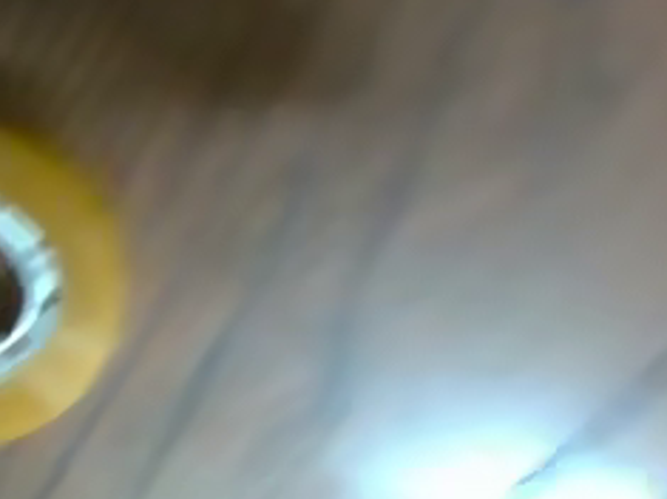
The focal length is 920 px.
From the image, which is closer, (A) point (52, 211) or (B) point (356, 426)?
(A) point (52, 211)

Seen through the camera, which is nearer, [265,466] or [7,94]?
[7,94]

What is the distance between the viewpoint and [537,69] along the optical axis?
0.17 metres

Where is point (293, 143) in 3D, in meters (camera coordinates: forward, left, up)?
(0.165, 0.008, 0.019)

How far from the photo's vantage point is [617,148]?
6.82 inches

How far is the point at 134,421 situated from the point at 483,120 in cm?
8.5

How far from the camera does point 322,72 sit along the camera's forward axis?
16.3 cm

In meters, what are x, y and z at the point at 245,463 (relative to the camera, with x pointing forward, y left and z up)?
(0.177, 0.017, -0.041)

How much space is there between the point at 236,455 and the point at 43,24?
0.09 m

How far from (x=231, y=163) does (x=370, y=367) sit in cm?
4.6

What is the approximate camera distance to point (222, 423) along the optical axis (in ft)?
0.57

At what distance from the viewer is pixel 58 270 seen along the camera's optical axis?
148 millimetres

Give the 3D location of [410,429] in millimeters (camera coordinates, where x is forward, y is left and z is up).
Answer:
(180, -14, -34)

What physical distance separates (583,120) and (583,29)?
0.02 metres

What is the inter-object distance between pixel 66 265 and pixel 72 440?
41 millimetres

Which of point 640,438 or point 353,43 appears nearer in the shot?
point 353,43

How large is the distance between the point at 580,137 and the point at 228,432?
84mm

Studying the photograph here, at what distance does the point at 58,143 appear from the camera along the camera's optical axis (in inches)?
6.26

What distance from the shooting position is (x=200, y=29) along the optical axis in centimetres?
15.9

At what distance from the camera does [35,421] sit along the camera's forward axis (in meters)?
0.15

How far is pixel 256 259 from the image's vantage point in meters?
0.17
